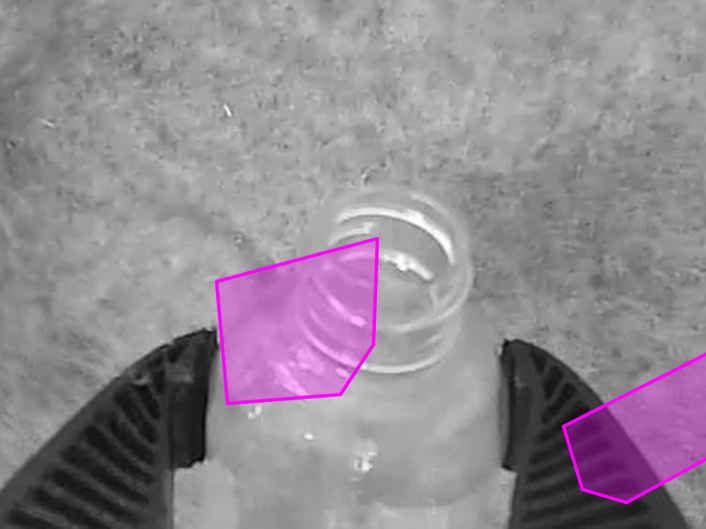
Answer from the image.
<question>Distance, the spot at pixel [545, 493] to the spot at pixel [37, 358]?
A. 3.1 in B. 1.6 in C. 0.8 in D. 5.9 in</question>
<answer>D</answer>
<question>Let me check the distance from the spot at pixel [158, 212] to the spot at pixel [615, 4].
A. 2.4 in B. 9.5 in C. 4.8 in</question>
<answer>C</answer>
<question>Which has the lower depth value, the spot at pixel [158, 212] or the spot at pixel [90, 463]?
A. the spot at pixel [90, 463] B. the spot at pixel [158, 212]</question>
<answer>A</answer>
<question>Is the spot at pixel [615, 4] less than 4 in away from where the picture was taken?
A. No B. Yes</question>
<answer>A</answer>
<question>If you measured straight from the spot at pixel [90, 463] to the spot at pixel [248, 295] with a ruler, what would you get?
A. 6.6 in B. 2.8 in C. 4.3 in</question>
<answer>C</answer>
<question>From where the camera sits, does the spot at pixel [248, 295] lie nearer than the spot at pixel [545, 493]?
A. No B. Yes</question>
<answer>A</answer>
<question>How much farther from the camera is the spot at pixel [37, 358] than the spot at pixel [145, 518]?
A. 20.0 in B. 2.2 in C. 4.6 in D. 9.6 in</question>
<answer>C</answer>
